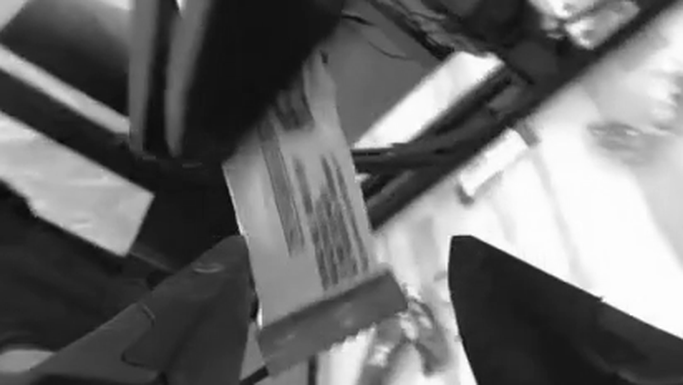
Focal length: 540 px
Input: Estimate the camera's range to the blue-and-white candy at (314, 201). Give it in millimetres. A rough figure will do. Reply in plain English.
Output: Depth: 106 mm.
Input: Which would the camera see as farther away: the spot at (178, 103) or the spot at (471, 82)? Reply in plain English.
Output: The spot at (471, 82) sits farther back.
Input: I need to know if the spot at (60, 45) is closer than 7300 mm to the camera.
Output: Yes
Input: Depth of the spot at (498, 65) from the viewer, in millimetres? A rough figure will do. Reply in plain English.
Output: Depth: 573 mm.
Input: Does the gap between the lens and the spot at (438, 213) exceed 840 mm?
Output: No
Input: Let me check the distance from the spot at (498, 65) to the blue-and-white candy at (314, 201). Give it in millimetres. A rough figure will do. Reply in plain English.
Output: I get 515 mm.
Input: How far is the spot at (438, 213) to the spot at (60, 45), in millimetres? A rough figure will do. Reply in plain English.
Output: Approximately 3160 mm.
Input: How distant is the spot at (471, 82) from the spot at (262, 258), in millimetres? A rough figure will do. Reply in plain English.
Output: Estimated: 575 mm.
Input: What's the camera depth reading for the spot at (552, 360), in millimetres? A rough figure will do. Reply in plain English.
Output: Roughly 74 mm.
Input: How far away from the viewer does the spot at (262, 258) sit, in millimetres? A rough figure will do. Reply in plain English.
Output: The spot at (262, 258) sits about 104 mm away.
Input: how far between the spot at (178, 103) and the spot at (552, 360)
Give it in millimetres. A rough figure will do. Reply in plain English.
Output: Estimated: 67 mm.
